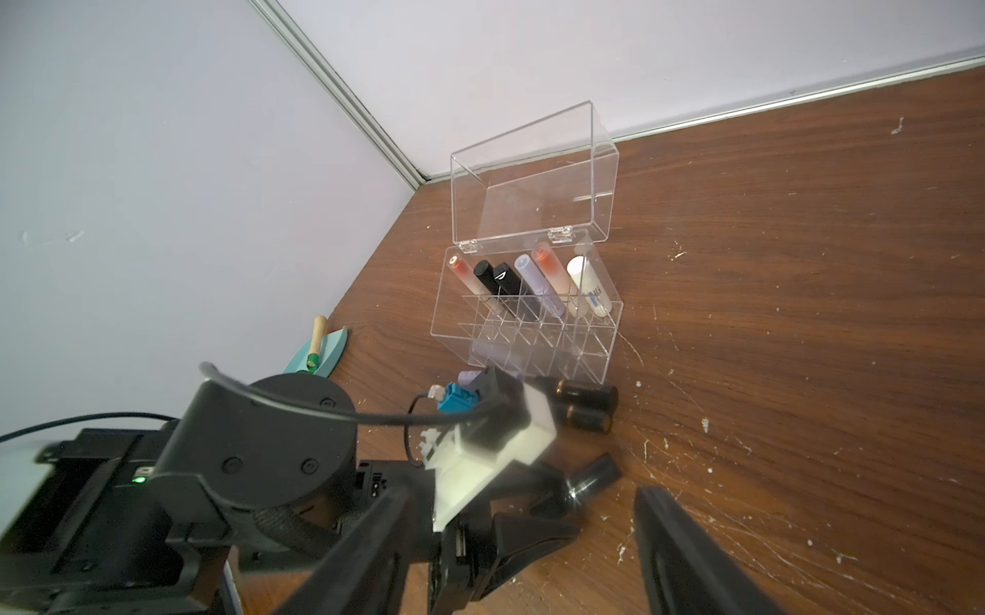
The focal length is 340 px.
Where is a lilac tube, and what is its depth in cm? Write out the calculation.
Pixel: (538, 285)
Endpoints: (517, 257), (562, 316)
Size in pixels = √((562 - 517)² + (316 - 257)²) = 74 px
True size ≈ 7.6 cm
Distance = focal length × true size / size in pixels = 340 × 7.6 / 74 = 34.9 cm
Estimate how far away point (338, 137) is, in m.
0.76
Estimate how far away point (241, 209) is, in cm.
64.0
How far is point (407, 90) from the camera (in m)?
0.67
